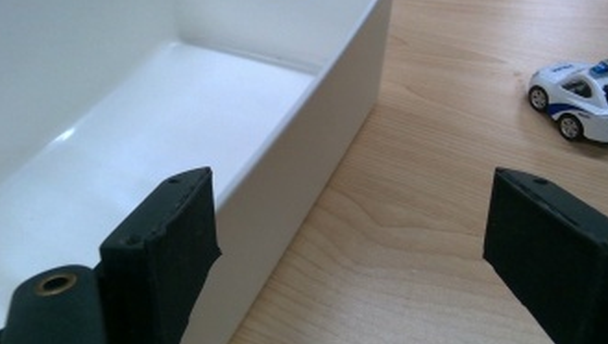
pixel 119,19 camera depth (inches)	11.3
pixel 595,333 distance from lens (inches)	2.6
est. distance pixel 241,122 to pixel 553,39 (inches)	9.3
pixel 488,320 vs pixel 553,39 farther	pixel 553,39
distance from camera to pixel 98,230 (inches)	8.8
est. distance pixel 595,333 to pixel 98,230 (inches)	8.9
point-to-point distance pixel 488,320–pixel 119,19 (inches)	11.7
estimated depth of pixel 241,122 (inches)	10.5
